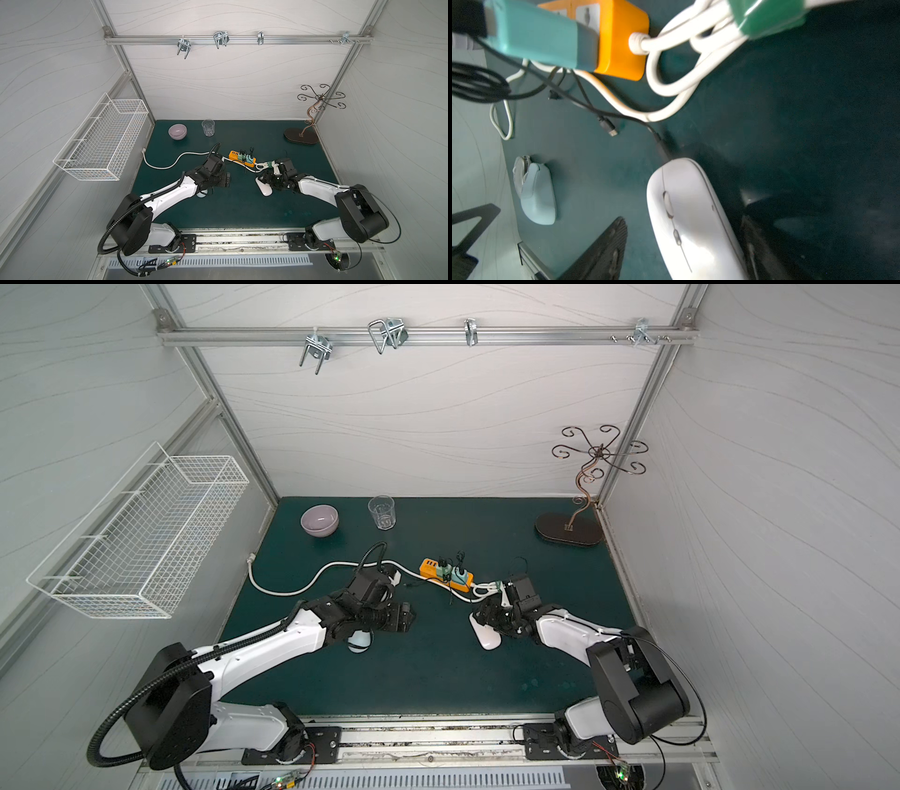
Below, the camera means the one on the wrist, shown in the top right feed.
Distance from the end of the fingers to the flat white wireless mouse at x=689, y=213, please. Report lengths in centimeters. ~1.5 cm
